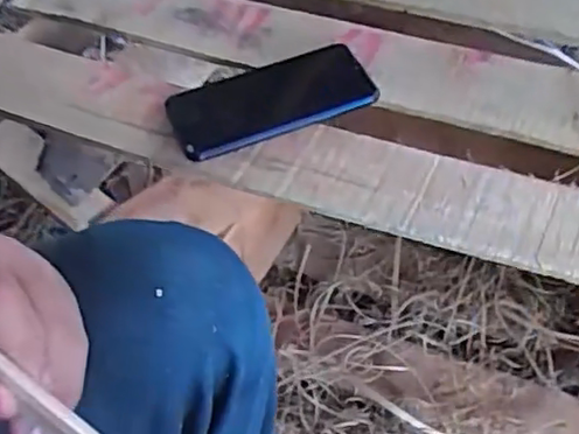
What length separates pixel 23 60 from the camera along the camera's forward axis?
2.162 ft

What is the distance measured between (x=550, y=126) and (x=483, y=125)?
0.049m

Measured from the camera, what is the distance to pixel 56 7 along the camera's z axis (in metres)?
0.705

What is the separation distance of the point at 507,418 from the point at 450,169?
0.305 m

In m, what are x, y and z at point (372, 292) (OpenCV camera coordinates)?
(0.093, 0.083, 0.793)

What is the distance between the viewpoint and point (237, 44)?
63.7 centimetres

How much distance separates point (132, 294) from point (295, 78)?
1.003 feet

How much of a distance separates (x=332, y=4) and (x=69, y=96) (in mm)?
242

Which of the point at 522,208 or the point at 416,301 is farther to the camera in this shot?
the point at 416,301

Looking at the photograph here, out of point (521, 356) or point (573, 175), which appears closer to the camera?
point (573, 175)

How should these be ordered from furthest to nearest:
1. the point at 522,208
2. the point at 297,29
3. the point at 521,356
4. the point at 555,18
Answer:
the point at 521,356
the point at 297,29
the point at 555,18
the point at 522,208

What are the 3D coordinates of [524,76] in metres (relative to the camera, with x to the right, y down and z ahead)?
(0.187, -0.111, 0.566)

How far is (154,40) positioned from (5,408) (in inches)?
17.66

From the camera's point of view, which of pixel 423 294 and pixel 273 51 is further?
pixel 423 294

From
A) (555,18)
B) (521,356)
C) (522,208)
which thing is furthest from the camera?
(521,356)

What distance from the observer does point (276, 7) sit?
672 millimetres

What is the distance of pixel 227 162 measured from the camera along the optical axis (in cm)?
54.7

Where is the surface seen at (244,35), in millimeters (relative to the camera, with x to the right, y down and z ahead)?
(-38, -157, 649)

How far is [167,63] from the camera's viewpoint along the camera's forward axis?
76.9 cm

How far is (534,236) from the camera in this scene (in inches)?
18.34

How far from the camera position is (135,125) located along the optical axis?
0.590 m

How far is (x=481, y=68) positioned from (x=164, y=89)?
0.853 feet

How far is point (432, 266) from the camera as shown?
799 millimetres
